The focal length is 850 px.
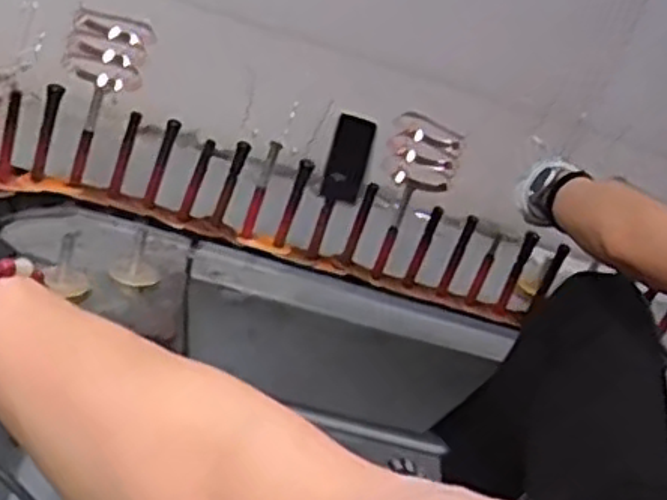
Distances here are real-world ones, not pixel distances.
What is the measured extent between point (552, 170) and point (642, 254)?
22.7 centimetres

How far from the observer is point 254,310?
1168 mm

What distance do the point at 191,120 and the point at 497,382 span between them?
75.9cm

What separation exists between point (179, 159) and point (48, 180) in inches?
12.64

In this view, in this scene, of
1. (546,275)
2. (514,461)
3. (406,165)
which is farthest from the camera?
(546,275)

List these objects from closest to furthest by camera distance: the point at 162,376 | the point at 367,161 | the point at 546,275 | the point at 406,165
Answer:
1. the point at 162,376
2. the point at 406,165
3. the point at 546,275
4. the point at 367,161

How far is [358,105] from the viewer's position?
67.67 inches

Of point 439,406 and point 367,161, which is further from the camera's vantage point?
point 367,161

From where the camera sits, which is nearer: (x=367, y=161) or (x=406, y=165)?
(x=406, y=165)

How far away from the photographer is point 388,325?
1.173 metres

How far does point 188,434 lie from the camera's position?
13.03 inches

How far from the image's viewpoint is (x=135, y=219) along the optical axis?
119.4 cm

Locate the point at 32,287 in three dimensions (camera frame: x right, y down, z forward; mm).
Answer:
(-153, 19, 434)

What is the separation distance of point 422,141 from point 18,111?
539 mm

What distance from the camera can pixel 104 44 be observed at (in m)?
1.105

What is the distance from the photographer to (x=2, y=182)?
1146 mm

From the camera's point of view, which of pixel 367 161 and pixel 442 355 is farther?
pixel 367 161

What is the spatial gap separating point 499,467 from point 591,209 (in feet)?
1.240

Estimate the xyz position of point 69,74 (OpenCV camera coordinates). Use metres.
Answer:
(-0.351, -0.234, 1.132)

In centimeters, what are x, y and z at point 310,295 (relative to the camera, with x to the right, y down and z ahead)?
(-3.2, 6.2, 118.3)

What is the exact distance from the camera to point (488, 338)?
3.967 feet

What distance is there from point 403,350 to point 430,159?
26.4 cm

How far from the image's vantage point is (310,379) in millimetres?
1196
